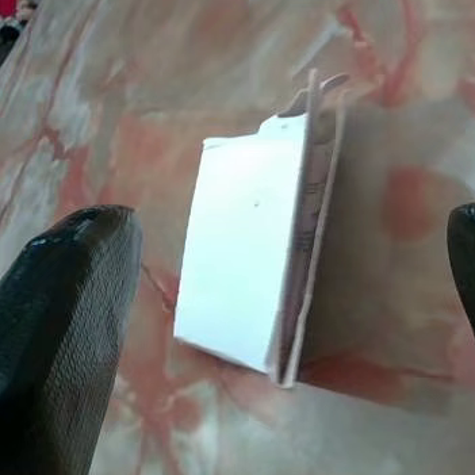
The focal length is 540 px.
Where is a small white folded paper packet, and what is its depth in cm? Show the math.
Pixel: (256, 251)
Edge pixels: (230, 362), (278, 113)
Span in pixels = √((278 - 230)² + (362 - 113)²) = 254 px
Actual span ≈ 9.4 cm
Depth = focal length · actual span / span in pixels = 540 · 9.4 / 254 = 20.0 cm
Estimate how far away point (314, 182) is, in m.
0.18
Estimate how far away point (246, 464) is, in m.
0.17
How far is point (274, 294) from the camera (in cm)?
17.8
